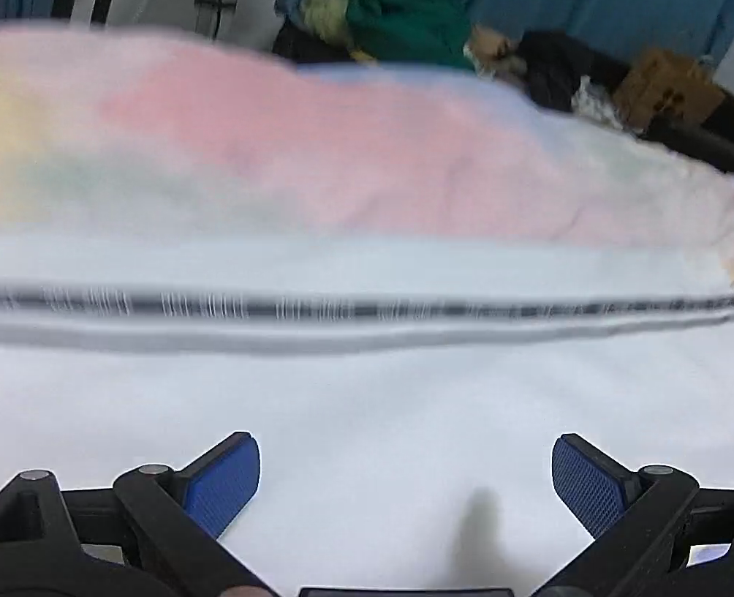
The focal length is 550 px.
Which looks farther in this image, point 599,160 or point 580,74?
point 580,74

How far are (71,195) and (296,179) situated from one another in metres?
0.199

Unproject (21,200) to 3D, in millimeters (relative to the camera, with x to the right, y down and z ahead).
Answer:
(-261, -74, 350)

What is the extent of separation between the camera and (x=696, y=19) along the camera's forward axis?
5.799ft

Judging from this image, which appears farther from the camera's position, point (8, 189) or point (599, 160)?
point (599, 160)

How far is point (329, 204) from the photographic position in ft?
1.541

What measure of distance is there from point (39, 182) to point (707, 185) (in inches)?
37.79

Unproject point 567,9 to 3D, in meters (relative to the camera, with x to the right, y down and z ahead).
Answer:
(0.724, -1.077, 1.733)

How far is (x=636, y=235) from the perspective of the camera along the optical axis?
1.978ft

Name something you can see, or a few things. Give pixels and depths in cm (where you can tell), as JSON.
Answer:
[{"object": "white garment", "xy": [328, 423]}, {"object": "pastel tie-dye bedsheet", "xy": [255, 130]}, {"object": "brown box", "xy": [665, 87], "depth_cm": 169.4}]

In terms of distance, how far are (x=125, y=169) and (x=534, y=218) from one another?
15.47 inches

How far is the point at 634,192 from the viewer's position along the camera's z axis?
2.270ft

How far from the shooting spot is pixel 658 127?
1.299 meters

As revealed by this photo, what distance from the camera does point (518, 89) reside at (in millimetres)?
1484

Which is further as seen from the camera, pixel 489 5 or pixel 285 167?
pixel 489 5

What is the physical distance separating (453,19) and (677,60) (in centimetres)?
93.1

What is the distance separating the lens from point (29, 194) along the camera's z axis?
1.170 feet

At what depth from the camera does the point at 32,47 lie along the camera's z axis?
0.499 m
